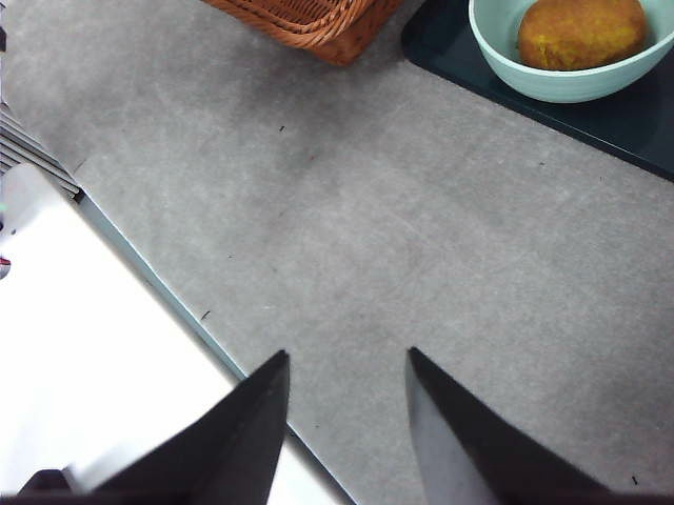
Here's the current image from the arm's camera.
- Looking at a transparency of this image from the side where it reads correctly, is the orange-brown fruit seen at [581, 32] to the left or right?
- Right
- In the camera image, does the orange-brown fruit seen at [581, 32] fail to be on the gripper's right?
- No
